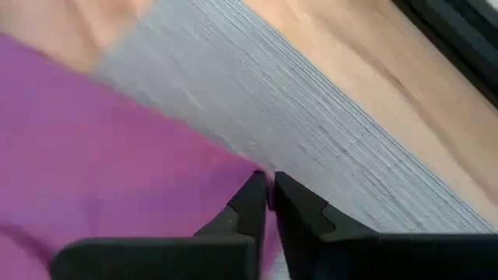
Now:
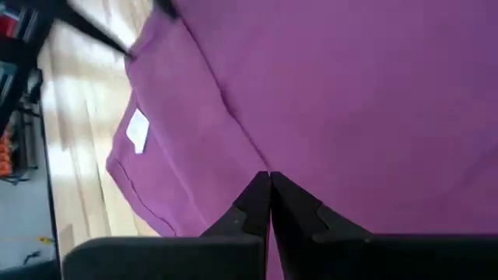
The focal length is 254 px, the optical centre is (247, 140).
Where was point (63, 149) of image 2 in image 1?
out of view
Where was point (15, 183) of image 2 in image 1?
out of view
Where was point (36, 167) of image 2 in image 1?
out of view
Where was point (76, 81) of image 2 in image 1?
out of view
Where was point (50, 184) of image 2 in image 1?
out of view
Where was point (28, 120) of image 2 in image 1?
out of view
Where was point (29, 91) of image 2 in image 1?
out of view
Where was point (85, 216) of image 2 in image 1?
out of view
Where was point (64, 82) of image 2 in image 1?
out of view
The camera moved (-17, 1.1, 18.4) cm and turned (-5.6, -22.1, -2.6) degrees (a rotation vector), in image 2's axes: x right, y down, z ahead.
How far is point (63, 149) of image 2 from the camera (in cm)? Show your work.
Match in image 1: out of view, so can't triangulate
Depth by eye ≈ 33.1 cm
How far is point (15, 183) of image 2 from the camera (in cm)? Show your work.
Match in image 1: out of view, so can't triangulate
Depth by eye ≈ 283.3 cm
